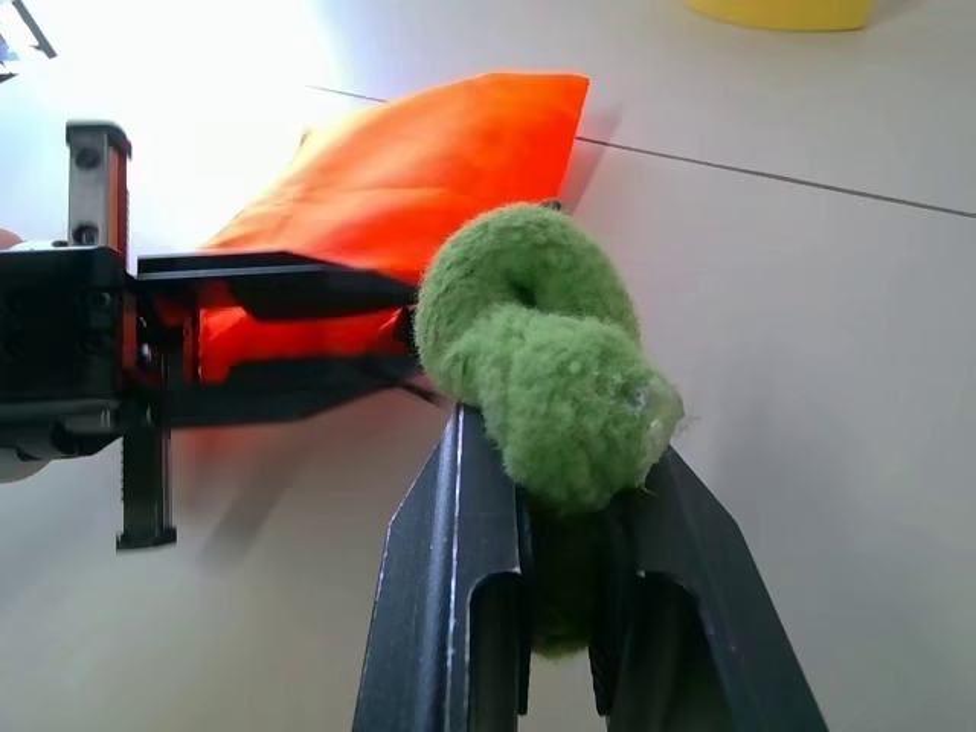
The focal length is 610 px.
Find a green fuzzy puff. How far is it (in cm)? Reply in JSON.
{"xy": [526, 319], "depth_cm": 7.7}
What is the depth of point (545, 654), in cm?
7.1
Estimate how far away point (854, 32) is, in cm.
30.3
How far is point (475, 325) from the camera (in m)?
0.081
